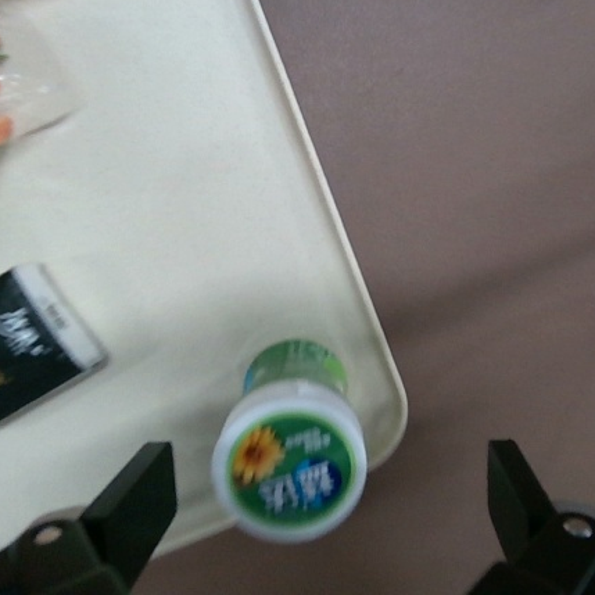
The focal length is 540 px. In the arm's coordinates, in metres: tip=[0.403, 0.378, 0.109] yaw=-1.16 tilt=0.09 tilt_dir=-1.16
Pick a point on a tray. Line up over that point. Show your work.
Tray: pixel (174, 205)
Where the gripper would land: (334, 409)
Gap right in the picture: about -0.072 m
Gap up in the picture: about 0.068 m
Picture right, in the arm's axes = (cos(yaw), sin(yaw)) = (cos(-1.16), sin(-1.16)) = (0.399, -0.917)
Picture up, in the arm's axes = (-sin(yaw), cos(yaw)) = (0.917, 0.399)
Move = gap right * picture right + gap up * picture up = -0.072 * (0.399, -0.917) + 0.068 * (0.917, 0.399) = (0.034, 0.093) m
New position = tip + move = (0.403, 0.378) + (0.034, 0.093) = (0.437, 0.471) m
Distance to move = sqrt(0.034^2 + 0.093^2) = 0.099 m
Lined up before the move (within 0.02 m)? 0.099 >= 0.02, so no
